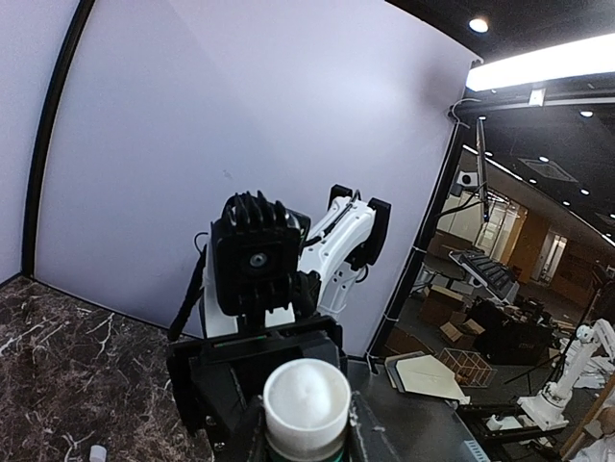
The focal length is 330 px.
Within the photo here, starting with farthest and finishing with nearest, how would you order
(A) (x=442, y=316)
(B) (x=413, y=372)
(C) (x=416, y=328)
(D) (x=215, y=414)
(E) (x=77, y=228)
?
(A) (x=442, y=316), (C) (x=416, y=328), (B) (x=413, y=372), (E) (x=77, y=228), (D) (x=215, y=414)

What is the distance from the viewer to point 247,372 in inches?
6.26

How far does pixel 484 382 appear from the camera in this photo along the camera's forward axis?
2476 millimetres

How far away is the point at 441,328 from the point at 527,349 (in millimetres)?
1087

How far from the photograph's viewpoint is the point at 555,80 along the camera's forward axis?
39.1 centimetres

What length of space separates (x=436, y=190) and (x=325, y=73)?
400 millimetres

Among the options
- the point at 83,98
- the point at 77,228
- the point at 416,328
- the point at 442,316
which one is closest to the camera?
the point at 83,98

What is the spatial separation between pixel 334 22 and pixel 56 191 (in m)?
0.814

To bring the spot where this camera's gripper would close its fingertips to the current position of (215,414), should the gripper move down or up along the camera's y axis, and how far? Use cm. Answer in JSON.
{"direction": "down", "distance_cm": 2.8}

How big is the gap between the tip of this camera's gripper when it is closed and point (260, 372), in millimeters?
75

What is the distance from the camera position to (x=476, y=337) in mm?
3112

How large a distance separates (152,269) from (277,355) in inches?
27.59

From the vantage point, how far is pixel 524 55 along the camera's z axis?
0.451 meters

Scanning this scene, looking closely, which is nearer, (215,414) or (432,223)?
(215,414)

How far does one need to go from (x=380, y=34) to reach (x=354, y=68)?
0.120 meters

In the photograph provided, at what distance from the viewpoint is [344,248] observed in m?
0.415

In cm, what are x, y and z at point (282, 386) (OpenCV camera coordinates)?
(-0.4, 3.7, 7.5)

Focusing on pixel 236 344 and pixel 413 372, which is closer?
pixel 236 344

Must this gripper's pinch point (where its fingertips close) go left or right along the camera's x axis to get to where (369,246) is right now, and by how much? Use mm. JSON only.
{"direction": "right", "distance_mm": 105}

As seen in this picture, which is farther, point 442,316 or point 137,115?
point 442,316

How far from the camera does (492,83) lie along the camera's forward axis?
0.541 m

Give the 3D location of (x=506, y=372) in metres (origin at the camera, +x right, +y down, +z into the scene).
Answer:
(2.171, 1.457, 2.775)

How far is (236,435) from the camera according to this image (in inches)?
2.79

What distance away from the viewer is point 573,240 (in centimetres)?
355.7

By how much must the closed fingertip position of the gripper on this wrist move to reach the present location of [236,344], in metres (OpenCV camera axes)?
(-0.037, 0.007, 0.079)

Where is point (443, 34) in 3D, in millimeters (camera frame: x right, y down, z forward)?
(376, -517, 700)

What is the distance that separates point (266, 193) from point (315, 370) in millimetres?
696
